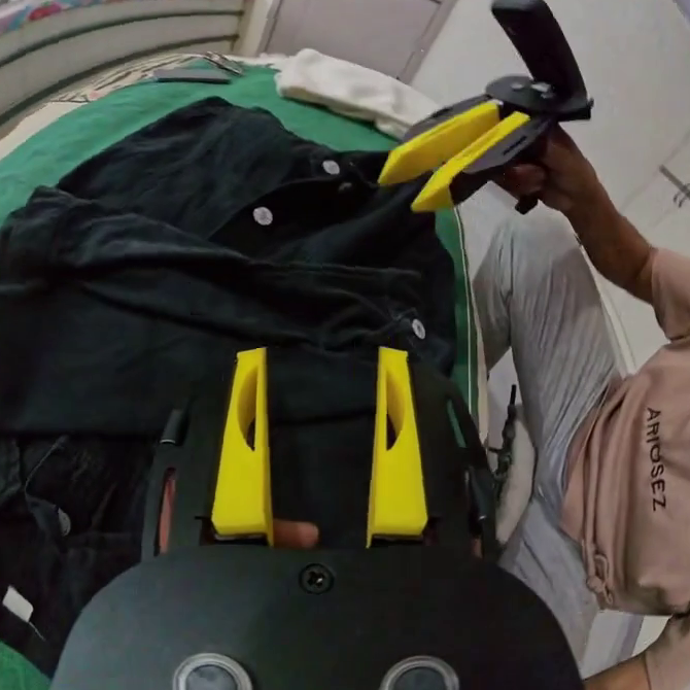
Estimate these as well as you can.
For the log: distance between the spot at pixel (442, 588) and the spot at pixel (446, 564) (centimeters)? approx 0.5 cm
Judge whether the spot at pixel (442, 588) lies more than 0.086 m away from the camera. No
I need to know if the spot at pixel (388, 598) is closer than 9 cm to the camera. Yes
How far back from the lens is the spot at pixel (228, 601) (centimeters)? 3.8 cm from the camera.
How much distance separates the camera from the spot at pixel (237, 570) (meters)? That's 0.043 m.
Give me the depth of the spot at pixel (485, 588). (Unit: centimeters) Approximately 4.2 cm.
